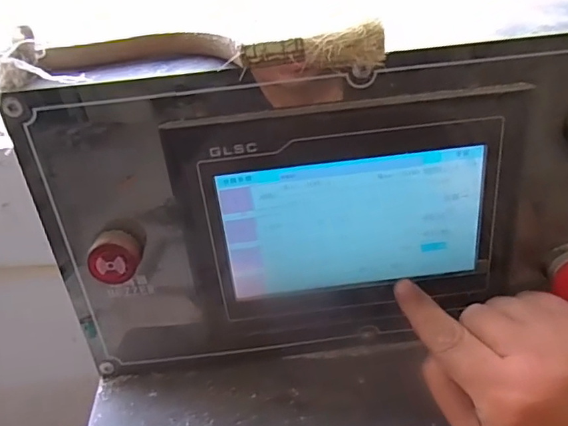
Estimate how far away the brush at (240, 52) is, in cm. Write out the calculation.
Edges: (41, 61), (384, 43)
Real span across the view ≈ 17.9 cm
Span in the image = √((384 - 41)² + (61 - 43)²) = 343 px
Focal length ≈ 510 px
Depth = focal length · real span / span in the image = 510 · 17.9 / 343 = 26.6 cm
